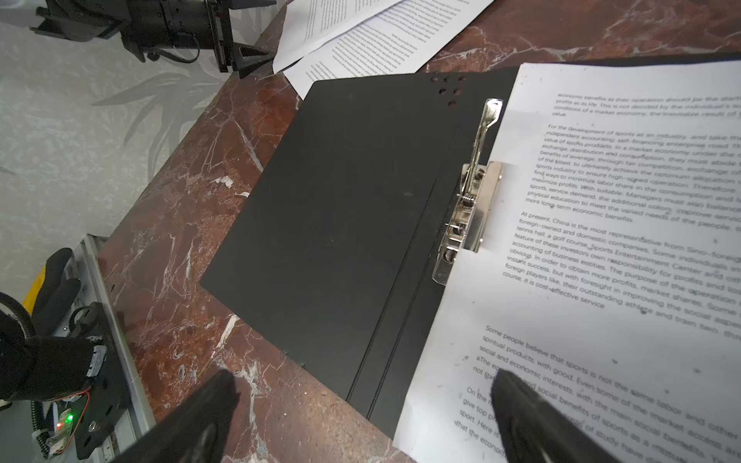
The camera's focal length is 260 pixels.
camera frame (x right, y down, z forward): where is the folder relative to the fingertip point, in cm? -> 1.4, -8.7, 16.4
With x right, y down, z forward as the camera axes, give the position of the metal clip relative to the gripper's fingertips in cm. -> 9.6, -9.2, 11.3
